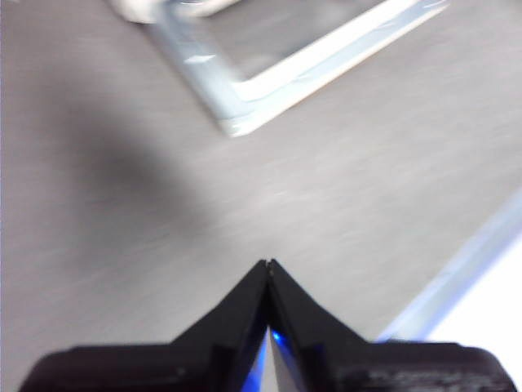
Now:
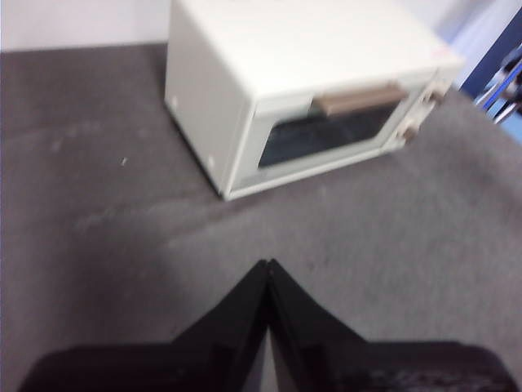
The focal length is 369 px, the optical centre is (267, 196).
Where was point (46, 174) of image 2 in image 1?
out of view
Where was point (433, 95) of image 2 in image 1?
out of view
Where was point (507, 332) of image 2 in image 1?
[507, 136]
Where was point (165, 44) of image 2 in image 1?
out of view
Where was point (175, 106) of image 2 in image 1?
out of view
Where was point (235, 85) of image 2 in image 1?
out of view
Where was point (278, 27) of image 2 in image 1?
out of view
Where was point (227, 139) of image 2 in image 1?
out of view
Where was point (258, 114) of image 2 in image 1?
out of view
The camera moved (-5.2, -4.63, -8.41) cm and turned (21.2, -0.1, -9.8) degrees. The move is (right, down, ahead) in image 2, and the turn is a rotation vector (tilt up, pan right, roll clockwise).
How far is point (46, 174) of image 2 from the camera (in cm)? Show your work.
Same point in image 1: out of view, so can't triangulate
Estimated depth ≈ 47.8 cm
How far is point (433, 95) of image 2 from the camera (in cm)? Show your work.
Same point in image 1: out of view, so can't triangulate
Estimated depth ≈ 54.0 cm
